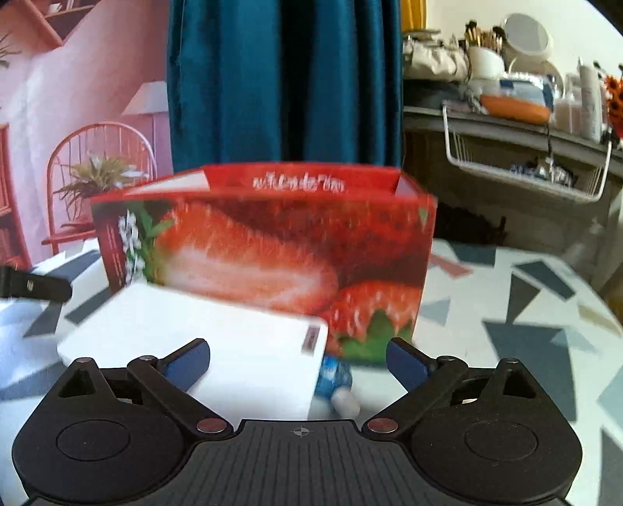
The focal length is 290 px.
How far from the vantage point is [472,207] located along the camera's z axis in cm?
89.4

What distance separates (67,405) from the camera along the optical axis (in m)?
0.050

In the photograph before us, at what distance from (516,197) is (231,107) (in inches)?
36.83

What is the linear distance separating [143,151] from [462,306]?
39.91 inches

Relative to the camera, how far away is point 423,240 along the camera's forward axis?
6.67 inches

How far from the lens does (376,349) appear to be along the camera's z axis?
21.2 cm

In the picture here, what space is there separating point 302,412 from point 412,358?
0.215 feet

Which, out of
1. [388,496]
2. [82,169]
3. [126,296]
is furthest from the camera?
[82,169]

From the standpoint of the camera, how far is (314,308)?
20.9cm

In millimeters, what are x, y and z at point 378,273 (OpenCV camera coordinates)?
(52, 1, 186)

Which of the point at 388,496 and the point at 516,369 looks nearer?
the point at 388,496

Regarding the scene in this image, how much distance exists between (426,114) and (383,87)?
102mm

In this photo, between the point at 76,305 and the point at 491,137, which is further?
the point at 491,137

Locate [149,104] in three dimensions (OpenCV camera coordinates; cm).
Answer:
(-51.4, -57.8, 78.7)

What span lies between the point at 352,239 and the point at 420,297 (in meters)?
0.062

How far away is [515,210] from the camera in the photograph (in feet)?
2.611

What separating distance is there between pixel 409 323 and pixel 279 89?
0.463 meters

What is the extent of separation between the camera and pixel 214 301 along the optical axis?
0.727 feet

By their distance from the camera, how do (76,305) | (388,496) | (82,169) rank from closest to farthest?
1. (388,496)
2. (76,305)
3. (82,169)

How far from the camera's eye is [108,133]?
73.2cm

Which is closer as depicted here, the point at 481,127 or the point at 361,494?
the point at 361,494

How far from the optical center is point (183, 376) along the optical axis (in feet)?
0.351

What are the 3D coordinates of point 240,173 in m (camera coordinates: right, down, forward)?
(-0.087, -0.147, 0.408)
